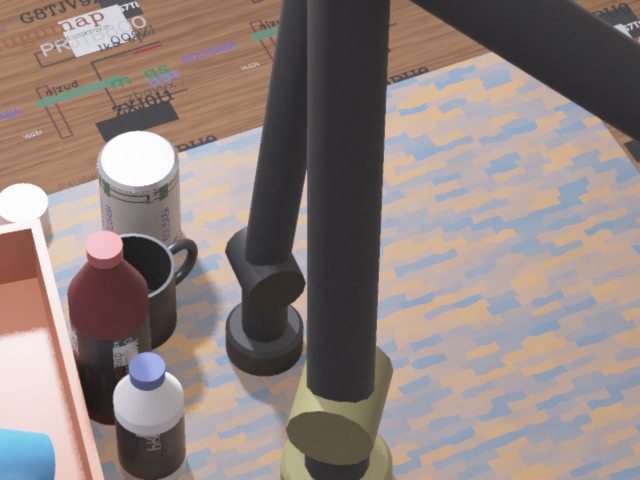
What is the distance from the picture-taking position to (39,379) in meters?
2.010

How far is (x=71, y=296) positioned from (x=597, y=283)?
517mm

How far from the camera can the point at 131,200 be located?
2.027m

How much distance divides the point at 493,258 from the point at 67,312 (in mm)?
402

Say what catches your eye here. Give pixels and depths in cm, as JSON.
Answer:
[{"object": "bottle", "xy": [106, 322], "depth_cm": 187.0}, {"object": "cap", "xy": [24, 205], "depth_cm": 210.7}]

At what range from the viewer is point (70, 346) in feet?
6.379

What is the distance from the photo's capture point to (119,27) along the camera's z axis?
318.0 cm

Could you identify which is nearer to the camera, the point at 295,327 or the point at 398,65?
the point at 295,327

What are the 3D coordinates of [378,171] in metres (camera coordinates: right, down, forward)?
(0.042, -0.049, 1.617)

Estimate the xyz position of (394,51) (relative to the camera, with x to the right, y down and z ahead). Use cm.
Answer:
(10.5, -26.6, 316.3)

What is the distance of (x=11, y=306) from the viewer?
2062mm

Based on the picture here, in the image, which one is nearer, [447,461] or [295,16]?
[295,16]

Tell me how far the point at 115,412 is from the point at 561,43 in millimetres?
602

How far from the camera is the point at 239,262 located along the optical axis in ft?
6.359

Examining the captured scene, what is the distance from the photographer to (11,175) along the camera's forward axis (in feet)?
9.832

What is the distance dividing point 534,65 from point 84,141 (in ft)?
5.361

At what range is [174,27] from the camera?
10.441 feet

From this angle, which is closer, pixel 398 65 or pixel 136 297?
pixel 136 297
